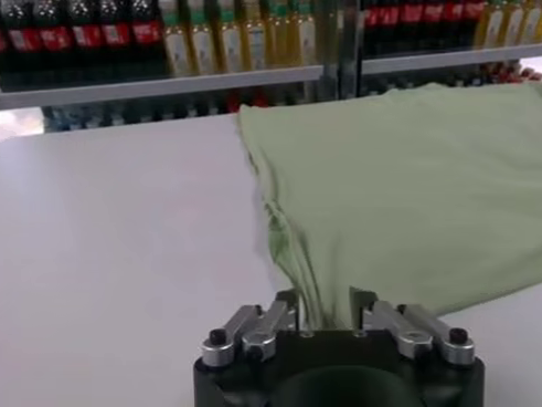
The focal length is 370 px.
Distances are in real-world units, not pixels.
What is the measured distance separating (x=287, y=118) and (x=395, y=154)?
172mm

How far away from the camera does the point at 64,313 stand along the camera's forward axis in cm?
27.2

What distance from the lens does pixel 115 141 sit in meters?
0.514

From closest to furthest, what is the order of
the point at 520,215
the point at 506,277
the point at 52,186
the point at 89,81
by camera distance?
the point at 506,277 → the point at 520,215 → the point at 52,186 → the point at 89,81

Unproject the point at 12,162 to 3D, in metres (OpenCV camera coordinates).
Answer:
(-0.320, -0.051, 0.482)

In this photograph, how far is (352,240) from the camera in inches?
11.78

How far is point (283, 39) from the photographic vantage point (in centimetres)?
103.2

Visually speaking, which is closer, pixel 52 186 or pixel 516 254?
pixel 516 254

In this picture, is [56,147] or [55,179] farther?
[56,147]

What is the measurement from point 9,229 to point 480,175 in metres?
0.456

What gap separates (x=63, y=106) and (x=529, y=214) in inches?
51.53

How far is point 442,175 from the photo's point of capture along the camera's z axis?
0.369m

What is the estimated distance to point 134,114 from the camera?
121.5 cm

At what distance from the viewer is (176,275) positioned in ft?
0.966

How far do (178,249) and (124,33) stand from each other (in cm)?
84.4

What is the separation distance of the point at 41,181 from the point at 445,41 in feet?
3.822

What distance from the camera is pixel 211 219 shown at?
352 mm

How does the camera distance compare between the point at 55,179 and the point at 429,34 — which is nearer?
the point at 55,179

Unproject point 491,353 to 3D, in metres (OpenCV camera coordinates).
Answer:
(0.138, 0.094, 0.214)

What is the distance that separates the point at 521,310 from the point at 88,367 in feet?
0.948

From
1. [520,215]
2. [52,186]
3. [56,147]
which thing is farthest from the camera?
[56,147]

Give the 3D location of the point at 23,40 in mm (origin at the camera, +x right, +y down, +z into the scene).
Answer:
(-592, -391, 934)

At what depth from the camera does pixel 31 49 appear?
0.946m
